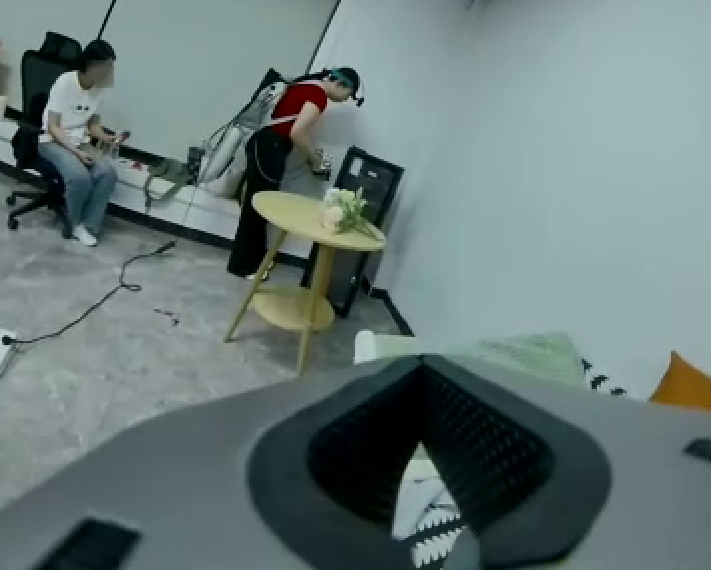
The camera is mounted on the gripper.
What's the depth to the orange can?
No orange can in this image

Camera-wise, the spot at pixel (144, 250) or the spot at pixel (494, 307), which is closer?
The spot at pixel (494, 307)

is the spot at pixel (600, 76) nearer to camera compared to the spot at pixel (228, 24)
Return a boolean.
True

